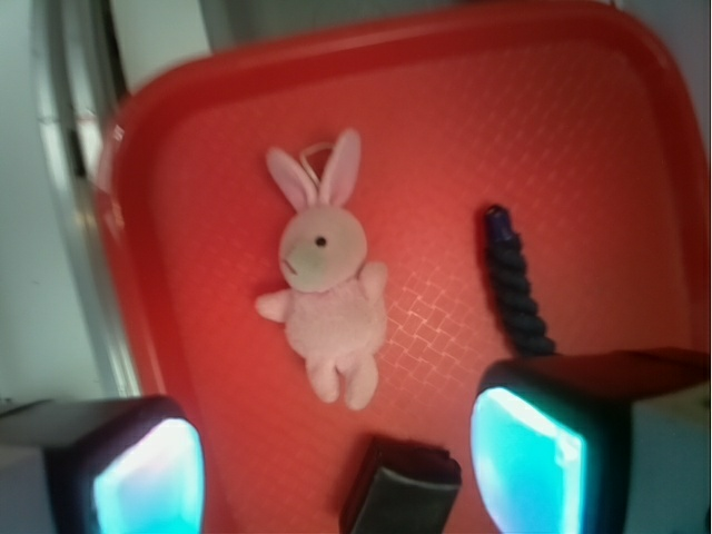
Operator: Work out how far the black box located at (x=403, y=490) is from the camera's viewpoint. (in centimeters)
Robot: 14.8 cm.
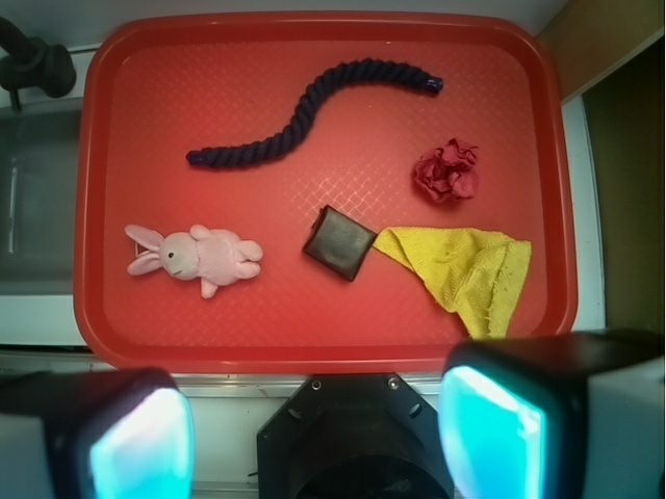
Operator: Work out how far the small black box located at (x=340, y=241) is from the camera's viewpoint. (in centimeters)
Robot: 24.8 cm.
